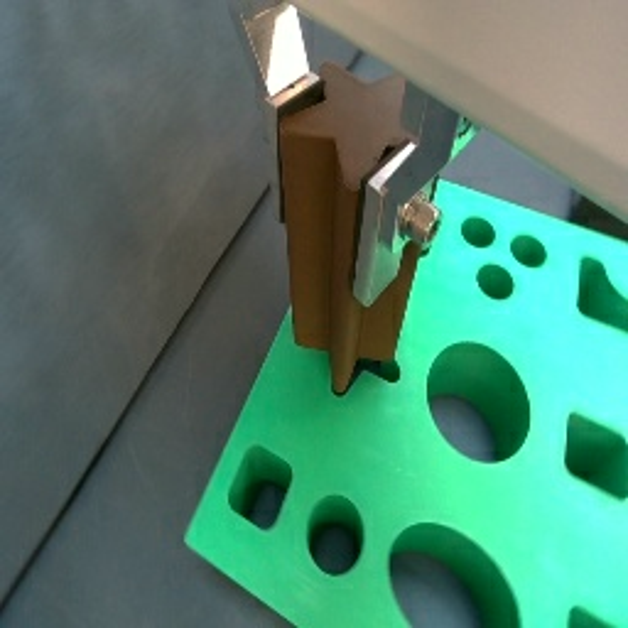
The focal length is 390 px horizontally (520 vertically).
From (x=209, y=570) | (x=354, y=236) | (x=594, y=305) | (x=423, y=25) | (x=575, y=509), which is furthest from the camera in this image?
(x=594, y=305)

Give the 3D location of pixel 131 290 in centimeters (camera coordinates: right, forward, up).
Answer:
(-12.1, 26.5, 1.4)

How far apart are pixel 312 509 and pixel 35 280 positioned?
19.2cm

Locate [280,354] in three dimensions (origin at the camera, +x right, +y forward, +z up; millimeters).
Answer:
(-15, 220, -16)

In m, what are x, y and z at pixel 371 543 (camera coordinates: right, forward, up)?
(0.029, 0.174, -0.077)

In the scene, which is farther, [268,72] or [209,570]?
[209,570]

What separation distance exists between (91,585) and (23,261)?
14.7cm

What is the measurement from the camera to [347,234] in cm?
12.7

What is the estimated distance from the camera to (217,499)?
0.186m

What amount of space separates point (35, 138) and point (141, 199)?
0.065 m

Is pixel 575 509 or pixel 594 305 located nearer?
pixel 575 509

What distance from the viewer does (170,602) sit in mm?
211

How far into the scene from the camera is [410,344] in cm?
21.8

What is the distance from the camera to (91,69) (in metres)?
0.258

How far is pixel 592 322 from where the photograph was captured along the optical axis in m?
0.217

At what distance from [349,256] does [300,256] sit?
29 millimetres

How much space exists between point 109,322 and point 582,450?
29.0 cm

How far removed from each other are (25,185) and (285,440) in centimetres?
19.4

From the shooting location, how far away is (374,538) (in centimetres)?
17.4

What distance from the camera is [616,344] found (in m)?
0.210

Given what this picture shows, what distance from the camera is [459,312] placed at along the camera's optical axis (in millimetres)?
225

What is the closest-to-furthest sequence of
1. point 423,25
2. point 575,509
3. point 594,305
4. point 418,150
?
point 423,25 → point 418,150 → point 575,509 → point 594,305

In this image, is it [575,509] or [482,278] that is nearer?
[575,509]
